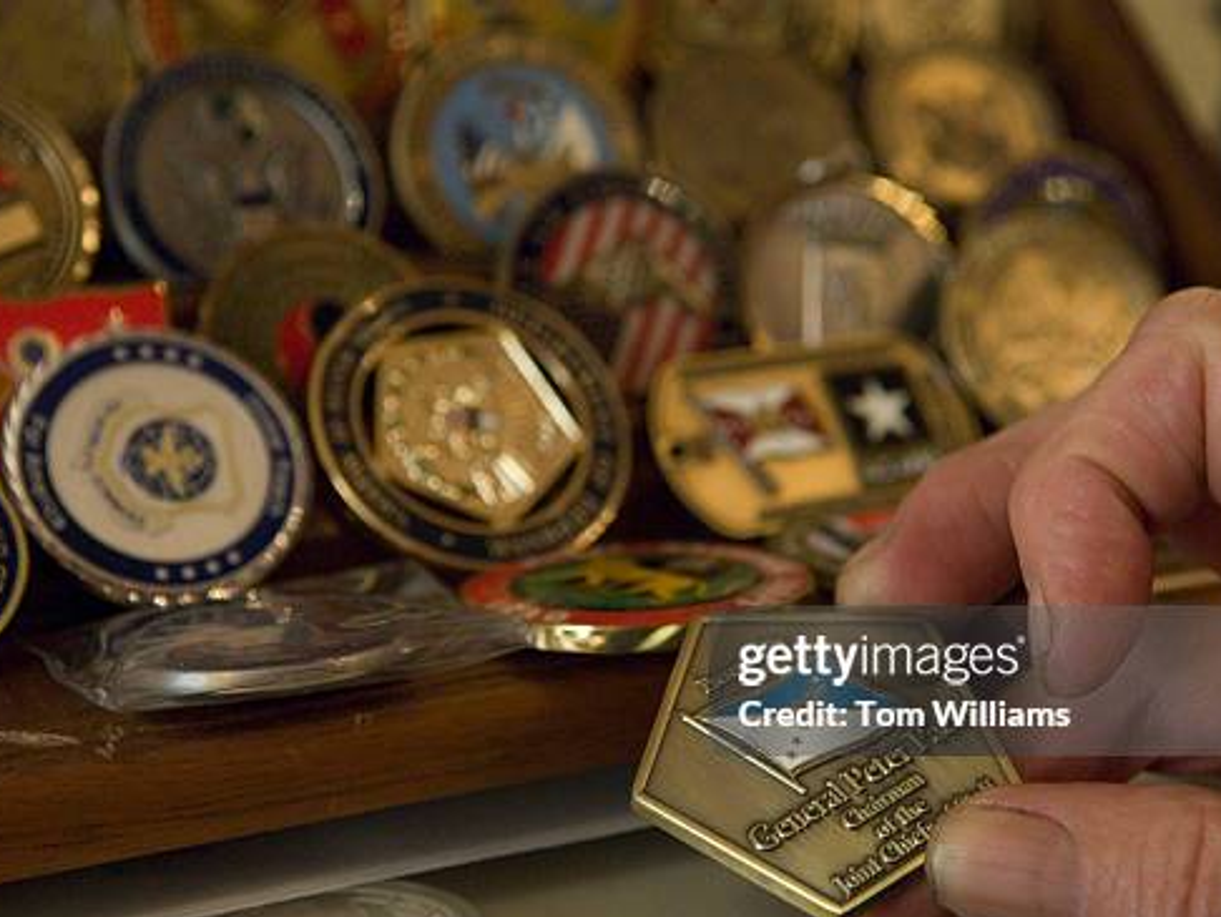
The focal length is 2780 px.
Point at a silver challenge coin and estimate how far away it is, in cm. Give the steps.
Position in the image: (157, 468)
Opposite edges: (8, 413), (302, 523)
Size in the image = sqrt((302 - 8)^2 + (523 - 413)^2) = 314 px
Actual size: about 4.1 cm
Distance from the camera = focal length * actual size / size in the image = 2780 * 4.1 / 314 = 36.3 cm
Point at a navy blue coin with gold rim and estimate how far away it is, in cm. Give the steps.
Position in the image: (468, 423)
Opposite edges: (320, 352), (621, 498)
Size in the image = sqrt((621 - 320)^2 + (498 - 352)^2) = 335 px
Actual size: about 4.7 cm
Distance from the camera = focal length * actual size / size in the image = 2780 * 4.7 / 335 = 39.0 cm
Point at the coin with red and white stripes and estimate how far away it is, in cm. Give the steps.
Position in the image: (626, 267)
Opposite edges: (533, 209), (717, 327)
Size in the image = sqrt((717 - 533)^2 + (327 - 209)^2) = 219 px
Actual size: about 3.3 cm
Distance from the camera = focal length * actual size / size in the image = 2780 * 3.3 / 219 = 41.9 cm
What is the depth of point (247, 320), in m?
0.392
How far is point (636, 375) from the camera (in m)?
0.428
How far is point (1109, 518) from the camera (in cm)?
31.7
